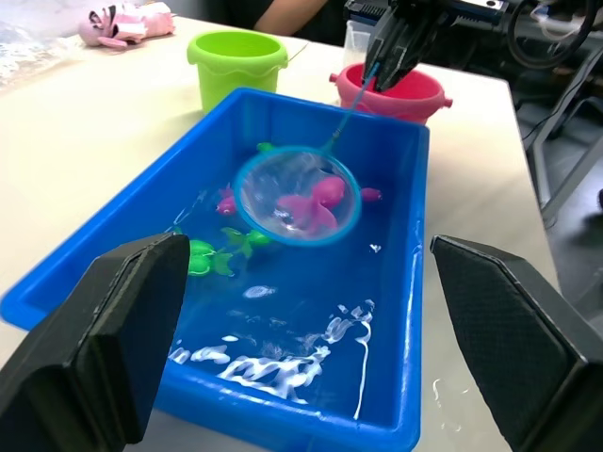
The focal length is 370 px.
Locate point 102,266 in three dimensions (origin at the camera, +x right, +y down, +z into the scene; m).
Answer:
(-0.037, 0.008, 0.071)

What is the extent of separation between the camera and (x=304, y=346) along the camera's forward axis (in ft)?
0.76

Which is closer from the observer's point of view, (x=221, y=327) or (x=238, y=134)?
(x=221, y=327)

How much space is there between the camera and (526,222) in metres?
0.38

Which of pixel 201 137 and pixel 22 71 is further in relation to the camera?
pixel 22 71

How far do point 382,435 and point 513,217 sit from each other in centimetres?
33.0

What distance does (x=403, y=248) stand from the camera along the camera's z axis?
22.5 centimetres

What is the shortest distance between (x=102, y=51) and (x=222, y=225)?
0.56m

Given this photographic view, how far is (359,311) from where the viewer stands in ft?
0.82

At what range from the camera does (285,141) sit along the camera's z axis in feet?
1.27

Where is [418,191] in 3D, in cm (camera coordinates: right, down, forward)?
(8.2, -2.4, 25.2)

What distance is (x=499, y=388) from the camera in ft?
0.23

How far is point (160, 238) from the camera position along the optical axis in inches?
3.33

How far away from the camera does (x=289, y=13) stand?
88.2 centimetres

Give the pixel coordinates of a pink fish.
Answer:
(311, 200)

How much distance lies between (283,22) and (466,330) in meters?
0.96

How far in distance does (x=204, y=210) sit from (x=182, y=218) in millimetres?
23

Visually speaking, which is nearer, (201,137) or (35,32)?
(201,137)
